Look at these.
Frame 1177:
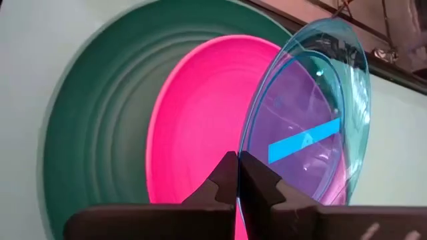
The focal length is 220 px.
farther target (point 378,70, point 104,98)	Point 378,70.
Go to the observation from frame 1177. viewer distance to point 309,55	14.6 centimeters.
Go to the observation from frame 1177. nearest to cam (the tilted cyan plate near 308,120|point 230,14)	The tilted cyan plate near 308,120.
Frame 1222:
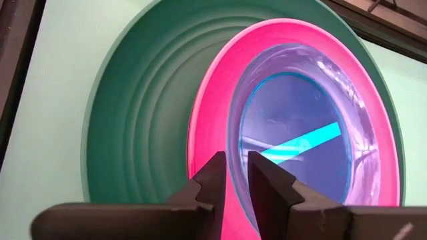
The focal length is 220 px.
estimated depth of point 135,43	14.6 centimeters.
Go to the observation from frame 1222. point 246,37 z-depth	14.9 centimeters.
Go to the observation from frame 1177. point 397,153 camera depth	34.1 centimeters.
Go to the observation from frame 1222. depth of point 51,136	13.2 centimeters.
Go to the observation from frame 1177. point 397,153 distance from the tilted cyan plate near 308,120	30.3 centimeters.
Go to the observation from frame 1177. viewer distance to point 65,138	13.6 centimeters.
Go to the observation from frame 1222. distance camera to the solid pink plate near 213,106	13.6 centimeters.
